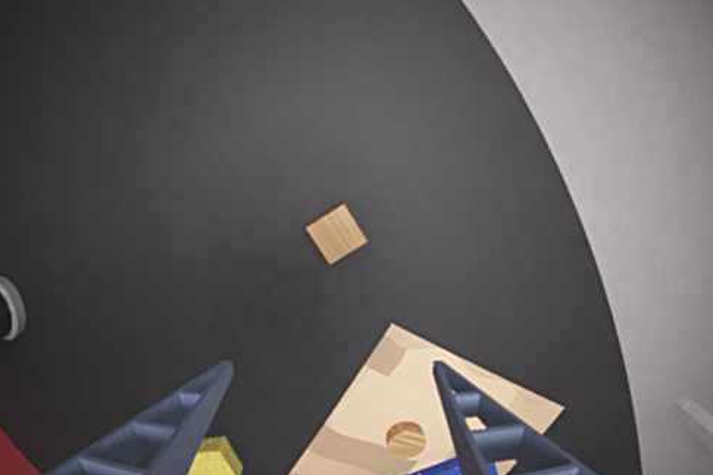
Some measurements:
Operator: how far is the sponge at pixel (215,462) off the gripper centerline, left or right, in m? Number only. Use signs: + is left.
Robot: 0.173
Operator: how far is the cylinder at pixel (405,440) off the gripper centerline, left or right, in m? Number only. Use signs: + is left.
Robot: -0.061
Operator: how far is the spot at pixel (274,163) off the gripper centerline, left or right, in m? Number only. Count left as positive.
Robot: 0.072
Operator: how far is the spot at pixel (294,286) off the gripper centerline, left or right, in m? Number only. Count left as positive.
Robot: 0.057
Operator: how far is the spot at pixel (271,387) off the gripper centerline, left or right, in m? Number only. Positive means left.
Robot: 0.095
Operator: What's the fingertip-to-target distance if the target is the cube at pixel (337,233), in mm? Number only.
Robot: 216
